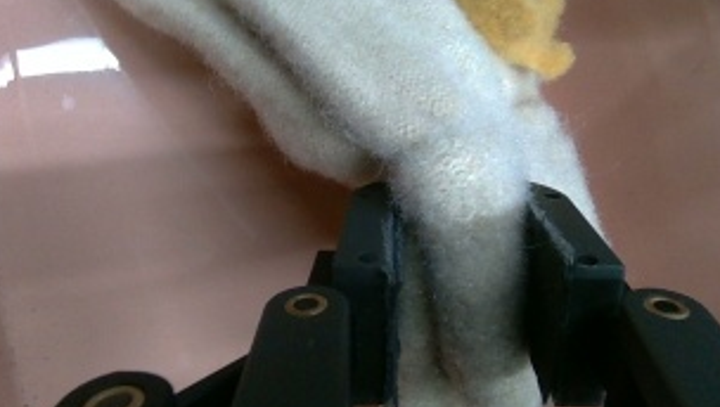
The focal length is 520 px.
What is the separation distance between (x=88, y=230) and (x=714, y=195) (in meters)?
0.173

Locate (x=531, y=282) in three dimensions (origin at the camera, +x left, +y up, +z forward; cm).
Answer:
(-3.0, -1.4, 8.6)

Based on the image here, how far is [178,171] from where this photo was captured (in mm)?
148

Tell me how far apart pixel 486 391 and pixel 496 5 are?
2.72 inches

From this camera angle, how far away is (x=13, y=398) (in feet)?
0.430

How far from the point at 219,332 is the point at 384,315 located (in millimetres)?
86

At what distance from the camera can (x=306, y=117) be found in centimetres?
9.1

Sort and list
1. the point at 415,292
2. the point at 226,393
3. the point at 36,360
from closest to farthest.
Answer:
the point at 226,393 → the point at 415,292 → the point at 36,360

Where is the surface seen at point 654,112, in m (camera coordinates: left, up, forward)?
(-0.092, 0.028, 0.151)

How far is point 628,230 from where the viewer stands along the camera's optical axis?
0.545ft

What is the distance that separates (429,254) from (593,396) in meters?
0.033

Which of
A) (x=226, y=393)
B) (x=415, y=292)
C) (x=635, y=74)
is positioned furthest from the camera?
(x=635, y=74)

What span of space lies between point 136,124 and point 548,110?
0.108m

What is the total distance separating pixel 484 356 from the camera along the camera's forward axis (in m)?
0.085

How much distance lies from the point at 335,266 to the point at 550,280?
3.3 cm

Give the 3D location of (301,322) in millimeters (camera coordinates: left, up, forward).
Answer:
(7, -15, 66)

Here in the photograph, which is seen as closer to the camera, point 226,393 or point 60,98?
point 226,393

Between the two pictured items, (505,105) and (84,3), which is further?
(84,3)

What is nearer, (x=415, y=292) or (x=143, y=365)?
(x=415, y=292)

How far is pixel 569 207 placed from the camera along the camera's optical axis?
8.8cm

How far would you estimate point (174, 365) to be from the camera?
143mm

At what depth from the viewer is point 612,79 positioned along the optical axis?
0.161m

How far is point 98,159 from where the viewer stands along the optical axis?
0.465 ft
